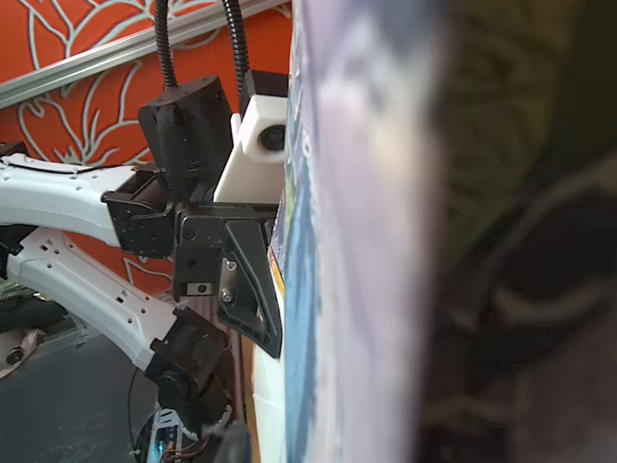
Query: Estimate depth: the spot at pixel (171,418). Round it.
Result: Roughly 0.63 meters.
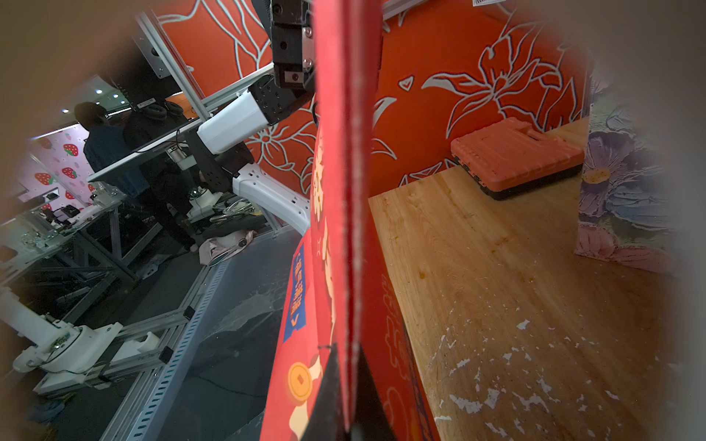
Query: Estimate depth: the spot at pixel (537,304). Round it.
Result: Roughly 0.38 meters.
